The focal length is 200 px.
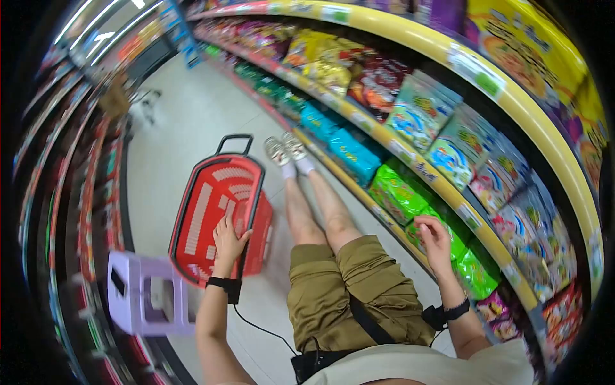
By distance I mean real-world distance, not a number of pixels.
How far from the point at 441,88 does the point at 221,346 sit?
712mm

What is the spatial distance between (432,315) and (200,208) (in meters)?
0.82

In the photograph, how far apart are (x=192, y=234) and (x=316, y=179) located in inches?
21.79

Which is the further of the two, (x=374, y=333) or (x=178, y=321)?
(x=178, y=321)

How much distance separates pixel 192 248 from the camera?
0.63 m

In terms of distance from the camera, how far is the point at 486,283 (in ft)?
1.28

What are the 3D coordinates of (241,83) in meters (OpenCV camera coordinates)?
(-0.468, -0.699, 1.071)

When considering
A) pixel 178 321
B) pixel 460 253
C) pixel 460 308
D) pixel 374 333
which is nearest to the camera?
pixel 460 308

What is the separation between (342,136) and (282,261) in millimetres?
622

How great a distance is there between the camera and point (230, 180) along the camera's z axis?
0.80m

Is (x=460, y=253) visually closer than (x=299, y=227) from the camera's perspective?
Yes

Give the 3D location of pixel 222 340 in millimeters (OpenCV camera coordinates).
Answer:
(-178, 287, 273)

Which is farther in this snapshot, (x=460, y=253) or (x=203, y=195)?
(x=203, y=195)

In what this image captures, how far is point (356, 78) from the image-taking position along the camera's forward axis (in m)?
0.49

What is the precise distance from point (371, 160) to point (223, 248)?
0.52 meters

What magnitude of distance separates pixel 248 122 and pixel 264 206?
2.150 ft

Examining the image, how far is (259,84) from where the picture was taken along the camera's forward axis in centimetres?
89.4

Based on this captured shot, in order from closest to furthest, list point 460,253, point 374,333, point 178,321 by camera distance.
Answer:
point 374,333, point 460,253, point 178,321

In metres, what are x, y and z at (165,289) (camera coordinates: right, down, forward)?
(-0.853, 0.554, 0.786)

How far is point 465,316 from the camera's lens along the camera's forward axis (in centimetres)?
24.1

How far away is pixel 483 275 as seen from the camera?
16.02 inches

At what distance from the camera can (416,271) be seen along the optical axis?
2.363ft

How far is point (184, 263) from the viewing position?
565 mm
